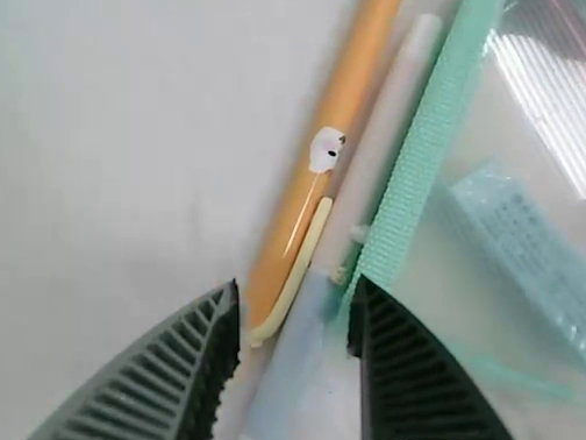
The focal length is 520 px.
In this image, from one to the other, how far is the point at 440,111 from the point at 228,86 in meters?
0.068

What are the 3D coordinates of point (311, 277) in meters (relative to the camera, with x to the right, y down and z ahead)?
(0.005, 0.017, 0.155)

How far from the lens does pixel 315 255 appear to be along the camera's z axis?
156 millimetres

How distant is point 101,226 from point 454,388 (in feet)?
0.397

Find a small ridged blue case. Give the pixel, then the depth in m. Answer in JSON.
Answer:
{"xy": [543, 262], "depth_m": 0.155}

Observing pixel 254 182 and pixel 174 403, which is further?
pixel 254 182

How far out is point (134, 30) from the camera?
0.583 ft

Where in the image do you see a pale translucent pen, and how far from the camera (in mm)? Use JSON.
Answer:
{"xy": [299, 356], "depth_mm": 153}

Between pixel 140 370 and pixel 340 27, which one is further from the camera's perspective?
pixel 340 27

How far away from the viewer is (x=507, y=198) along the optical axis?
0.157 meters

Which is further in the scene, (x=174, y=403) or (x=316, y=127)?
(x=316, y=127)

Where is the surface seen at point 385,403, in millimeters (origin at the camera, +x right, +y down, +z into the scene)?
(16, 32, 93)

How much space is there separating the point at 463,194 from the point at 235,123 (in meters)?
0.074

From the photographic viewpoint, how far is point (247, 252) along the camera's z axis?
16.5 cm

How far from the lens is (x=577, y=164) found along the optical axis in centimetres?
16.0

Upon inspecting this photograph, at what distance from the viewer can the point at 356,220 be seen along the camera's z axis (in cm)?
15.6

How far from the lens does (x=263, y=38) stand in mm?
173

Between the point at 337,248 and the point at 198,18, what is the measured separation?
0.092 metres

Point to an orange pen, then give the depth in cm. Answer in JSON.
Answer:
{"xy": [341, 133], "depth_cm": 16.0}

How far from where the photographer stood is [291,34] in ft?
0.567
